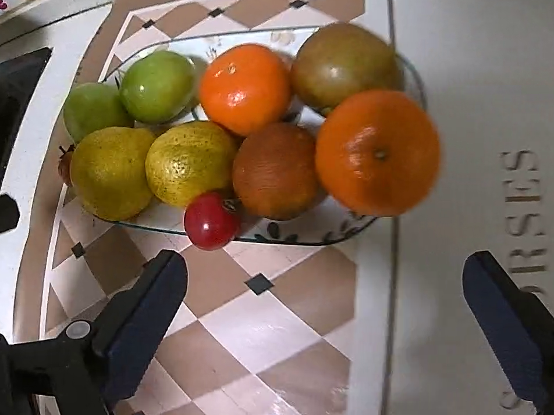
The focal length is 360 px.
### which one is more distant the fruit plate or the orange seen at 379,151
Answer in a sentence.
Between the fruit plate and the orange seen at 379,151, the greater distance from the camera belongs to the fruit plate.

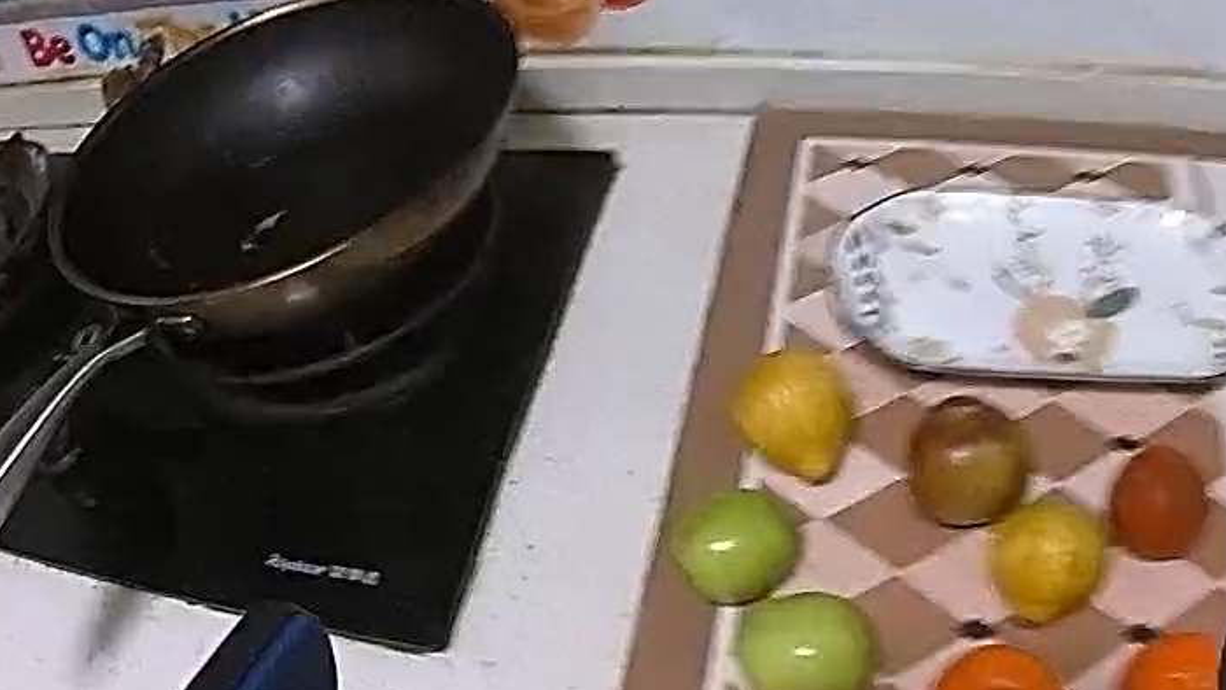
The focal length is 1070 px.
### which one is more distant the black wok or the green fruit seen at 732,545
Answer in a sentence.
Between the black wok and the green fruit seen at 732,545, the greater distance from the camera belongs to the black wok.

